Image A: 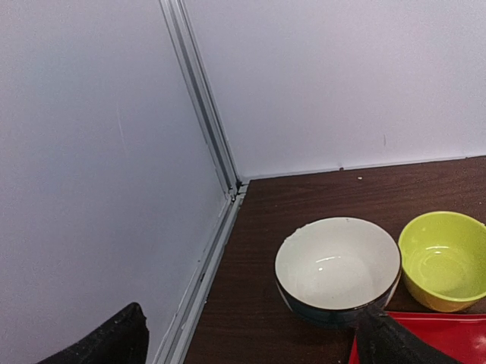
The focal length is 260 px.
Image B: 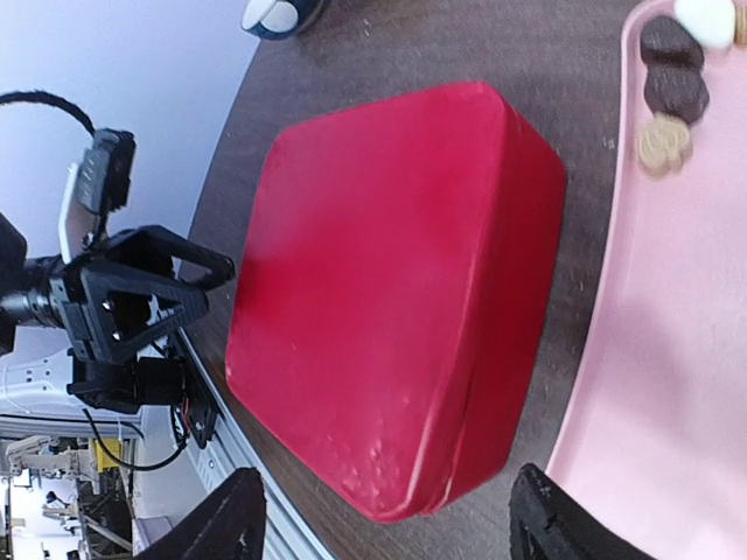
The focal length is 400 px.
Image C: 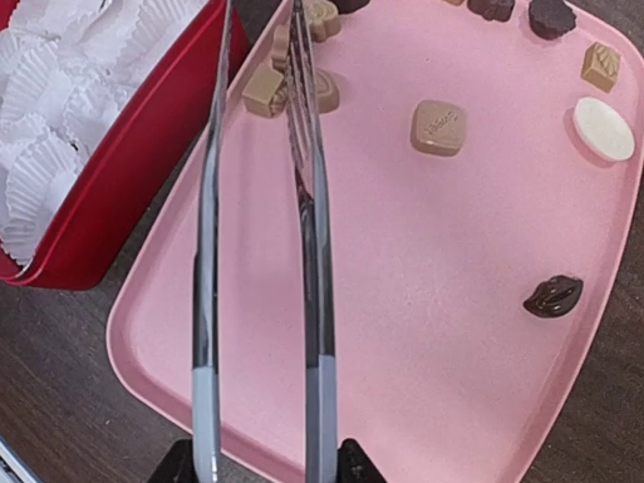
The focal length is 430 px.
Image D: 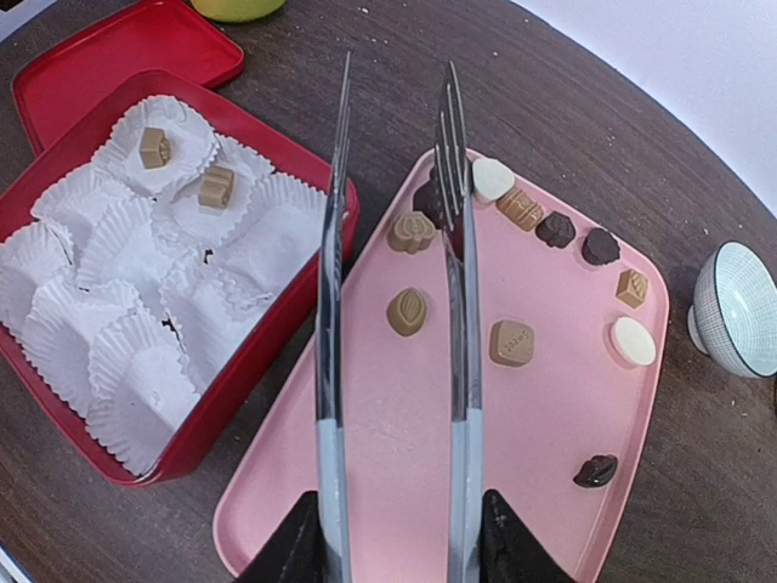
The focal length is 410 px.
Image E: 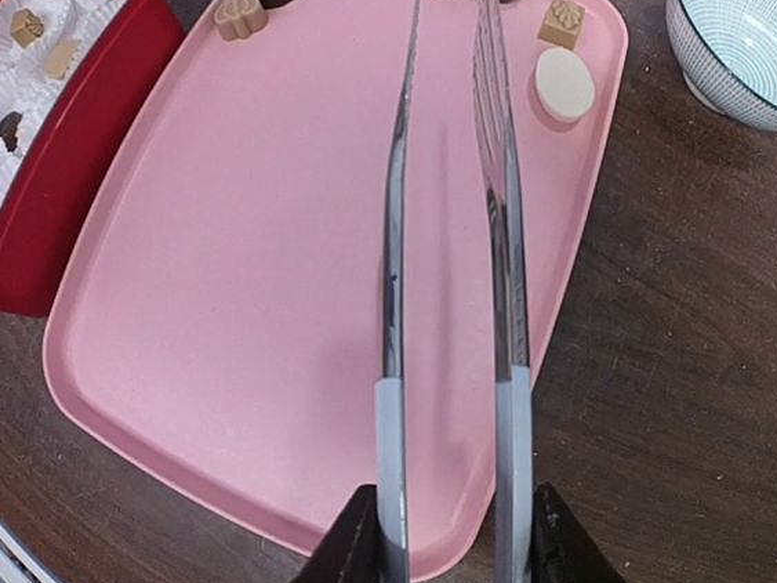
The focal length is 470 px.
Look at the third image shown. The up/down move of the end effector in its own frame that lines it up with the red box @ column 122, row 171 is 0.04 m up.
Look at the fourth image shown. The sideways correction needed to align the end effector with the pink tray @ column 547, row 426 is 0.09 m right.
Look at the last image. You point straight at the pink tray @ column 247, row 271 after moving 0.09 m left and 0.00 m up.
